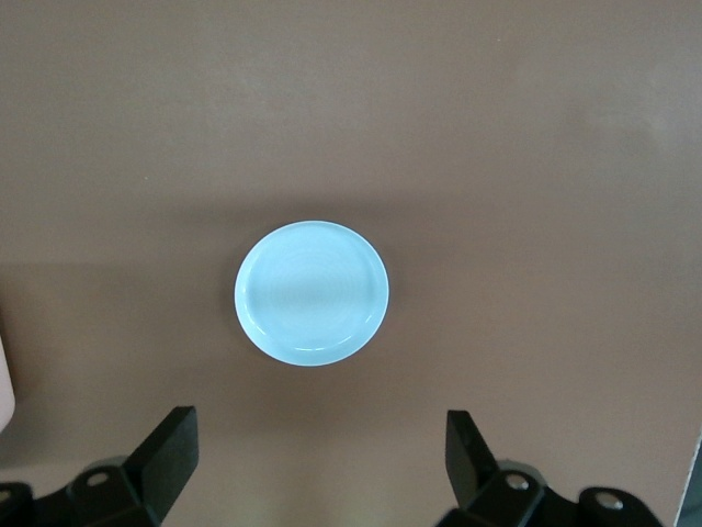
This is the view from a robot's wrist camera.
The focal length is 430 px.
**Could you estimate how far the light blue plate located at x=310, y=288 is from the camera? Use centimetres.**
52.2 cm

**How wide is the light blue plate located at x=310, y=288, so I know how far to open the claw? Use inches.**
7.2 in

